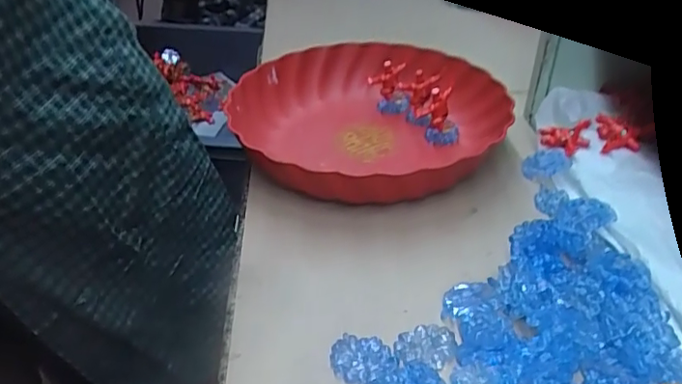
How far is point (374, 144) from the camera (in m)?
0.468
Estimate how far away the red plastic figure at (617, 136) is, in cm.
47.2
